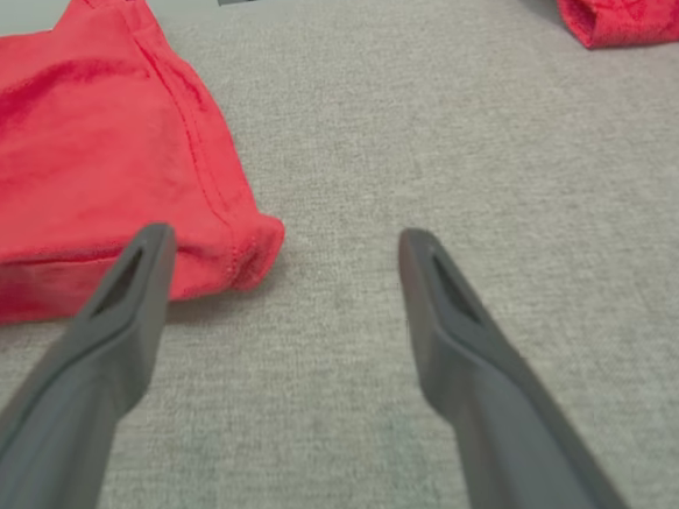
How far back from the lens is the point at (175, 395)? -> About 14.7 centimeters.
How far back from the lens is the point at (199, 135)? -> About 19.7 centimeters.
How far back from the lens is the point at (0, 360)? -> About 15.8 centimeters.
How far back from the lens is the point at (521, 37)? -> About 25.9 centimeters.
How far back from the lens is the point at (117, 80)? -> About 23.0 centimeters.
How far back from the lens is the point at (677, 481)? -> About 12.6 centimeters.
